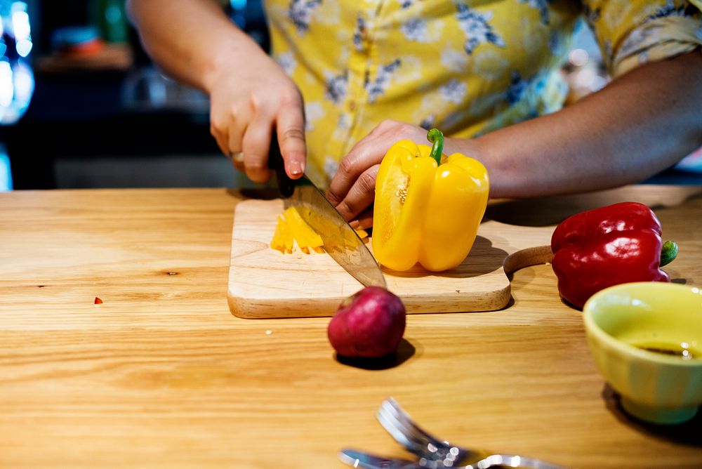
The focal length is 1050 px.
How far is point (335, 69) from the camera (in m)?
1.172
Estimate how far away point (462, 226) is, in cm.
87.6
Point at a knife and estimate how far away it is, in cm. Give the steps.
Position in the image: (326, 223)
Endpoints: (269, 153), (380, 286)
Size in pixels = sqrt((380 - 269)^2 + (286 - 153)^2) = 173 px
Real size ≈ 15.4 cm
Depth = focal length * real size / size in pixels = 1050 * 15.4 / 173 = 93.5 cm
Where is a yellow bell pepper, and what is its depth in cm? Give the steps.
Position in the image: (427, 206)
Endpoints: (408, 269), (443, 135)
Size in pixels = sqrt((443 - 408)^2 + (269 - 135)^2) = 138 px
Real size ≈ 11.6 cm
Depth = focal length * real size / size in pixels = 1050 * 11.6 / 138 = 88.3 cm
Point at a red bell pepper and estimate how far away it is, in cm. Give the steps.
Position in the image: (608, 250)
Endpoints: (552, 267), (674, 243)
Size in pixels = sqrt((674 - 552)^2 + (267 - 243)^2) = 124 px
Real size ≈ 10.2 cm
Depth = focal length * real size / size in pixels = 1050 * 10.2 / 124 = 86.4 cm
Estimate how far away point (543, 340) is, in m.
0.813
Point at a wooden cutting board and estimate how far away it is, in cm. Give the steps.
Position in the image: (331, 283)
Endpoints: (230, 272), (550, 258)
Size in pixels = sqrt((550 - 230)^2 + (272 - 258)^2) = 320 px
Real size ≈ 27.1 cm
Depth = focal length * real size / size in pixels = 1050 * 27.1 / 320 = 88.9 cm
